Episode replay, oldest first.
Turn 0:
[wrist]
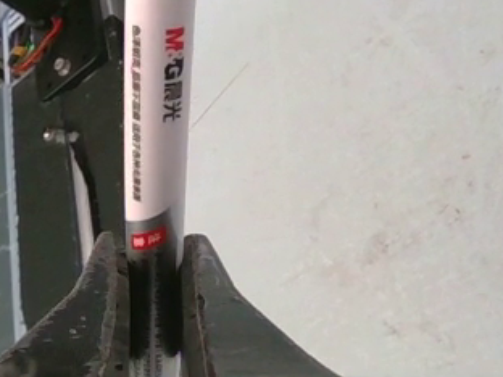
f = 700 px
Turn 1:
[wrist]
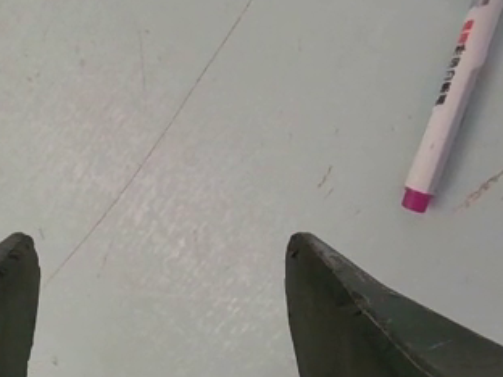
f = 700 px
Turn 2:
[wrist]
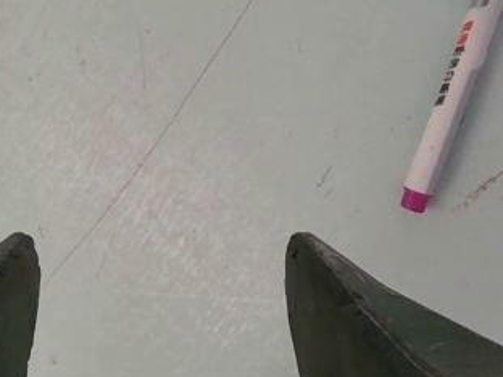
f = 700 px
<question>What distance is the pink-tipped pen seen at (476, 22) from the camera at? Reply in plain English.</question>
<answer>Estimated at 241 millimeters.</answer>
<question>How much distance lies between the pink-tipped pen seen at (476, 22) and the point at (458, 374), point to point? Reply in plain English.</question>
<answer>I get 188 millimeters.</answer>
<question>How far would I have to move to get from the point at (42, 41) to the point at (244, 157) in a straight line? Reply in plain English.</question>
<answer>approx 119 millimeters</answer>
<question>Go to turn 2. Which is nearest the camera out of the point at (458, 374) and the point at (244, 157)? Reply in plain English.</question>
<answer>The point at (458, 374) is closer to the camera.</answer>
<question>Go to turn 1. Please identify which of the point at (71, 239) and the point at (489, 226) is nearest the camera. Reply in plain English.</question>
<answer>Looks like the point at (489, 226).</answer>
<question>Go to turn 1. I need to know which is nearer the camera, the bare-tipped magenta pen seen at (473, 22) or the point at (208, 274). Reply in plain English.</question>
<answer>Looks like the bare-tipped magenta pen seen at (473, 22).</answer>
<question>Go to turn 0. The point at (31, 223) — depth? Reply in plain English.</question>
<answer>It's roughly 487 millimeters from the lens.</answer>
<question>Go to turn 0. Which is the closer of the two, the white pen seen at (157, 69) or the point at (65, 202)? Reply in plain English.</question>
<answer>The white pen seen at (157, 69) is closer.</answer>
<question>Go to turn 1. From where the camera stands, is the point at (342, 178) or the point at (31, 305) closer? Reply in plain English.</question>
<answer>The point at (31, 305) is nearer the lens.</answer>
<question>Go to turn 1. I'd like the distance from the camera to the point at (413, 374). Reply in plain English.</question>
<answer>Roughly 79 millimeters.</answer>
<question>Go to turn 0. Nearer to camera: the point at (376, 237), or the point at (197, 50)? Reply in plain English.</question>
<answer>The point at (376, 237) is the nearer one.</answer>
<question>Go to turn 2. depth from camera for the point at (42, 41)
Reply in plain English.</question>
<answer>It's about 323 millimeters away.</answer>
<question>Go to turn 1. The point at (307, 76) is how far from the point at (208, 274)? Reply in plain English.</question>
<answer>Looks like 93 millimeters.</answer>
